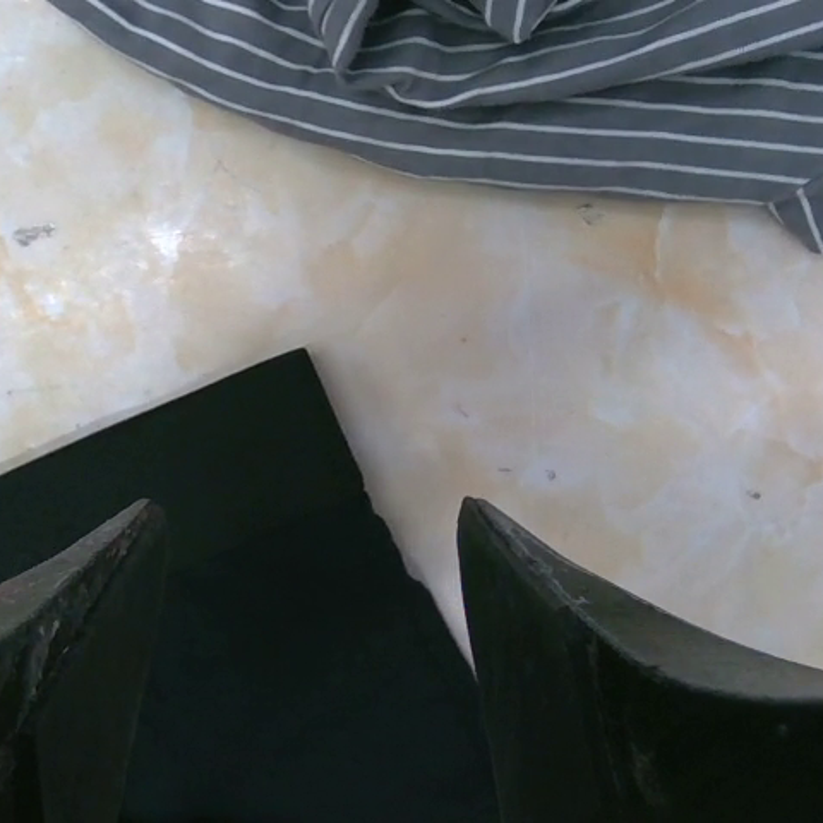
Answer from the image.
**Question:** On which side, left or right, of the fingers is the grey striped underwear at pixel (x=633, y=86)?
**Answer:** Right.

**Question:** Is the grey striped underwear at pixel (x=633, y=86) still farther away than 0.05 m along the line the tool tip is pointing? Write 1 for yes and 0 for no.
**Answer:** 1

